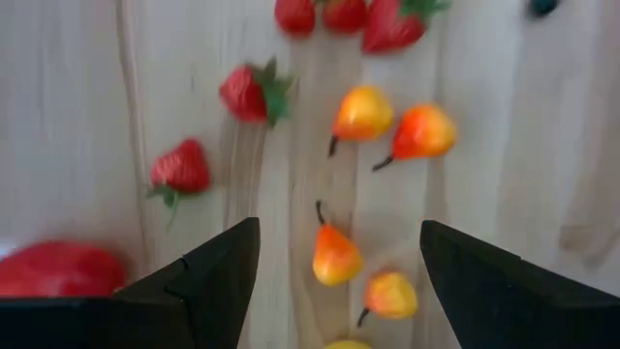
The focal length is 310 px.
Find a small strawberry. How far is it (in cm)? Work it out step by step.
Pixel: (253, 90)
Edge pixels: (237, 67), (281, 116)
Size in pixels = sqrt((281 - 237)**2 + (116 - 67)**2) = 66 px
Real size ~ 3.4 cm
Distance = focal length * real size / size in pixels = 310 * 3.4 / 66 = 16.0 cm
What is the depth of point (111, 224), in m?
0.207
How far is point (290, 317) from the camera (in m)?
0.218
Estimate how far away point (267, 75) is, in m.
0.172
